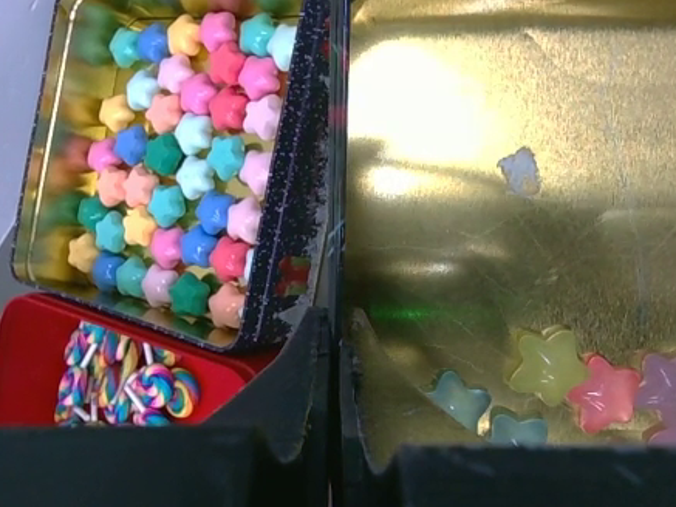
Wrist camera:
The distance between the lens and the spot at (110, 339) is 0.340 m.
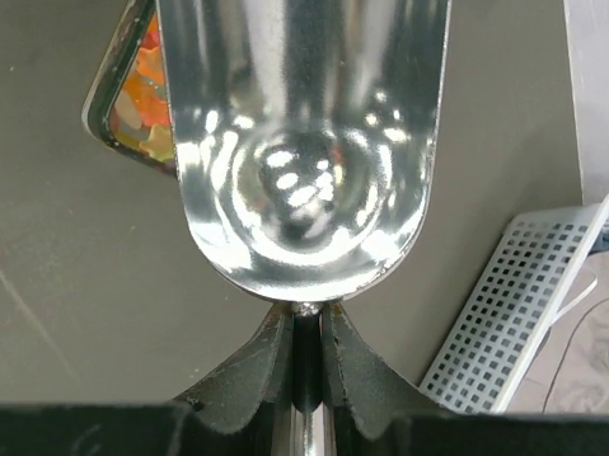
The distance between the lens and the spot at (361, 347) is 0.103 m.
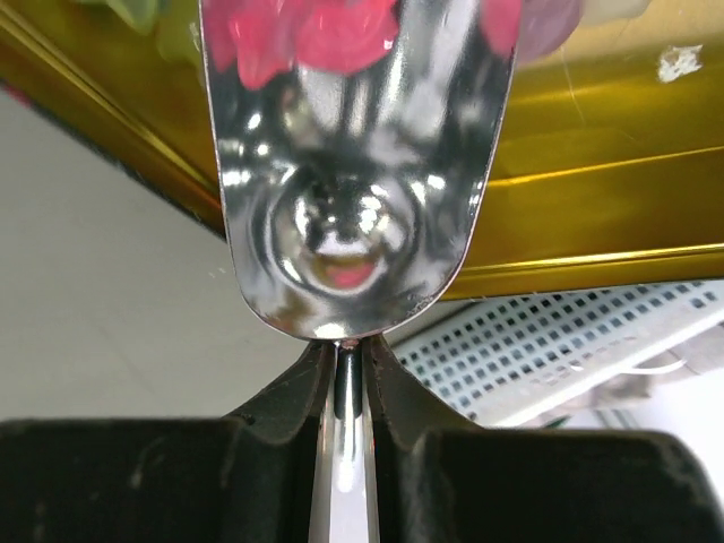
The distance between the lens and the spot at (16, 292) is 0.171 m.
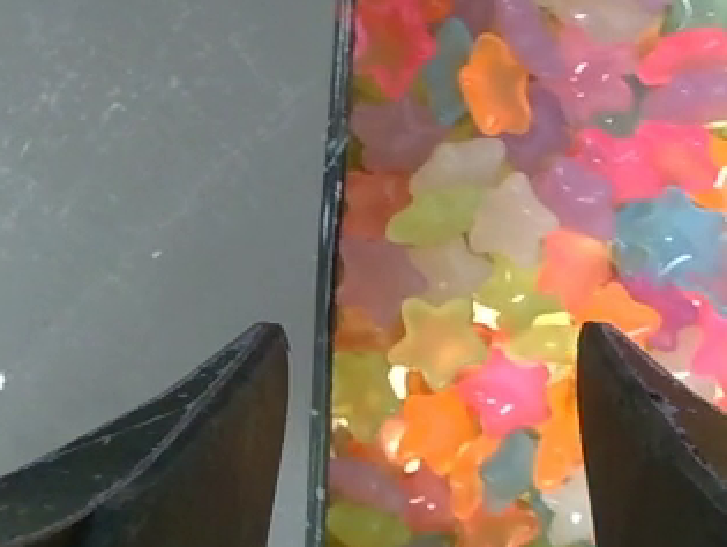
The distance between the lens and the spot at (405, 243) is 0.200 m.
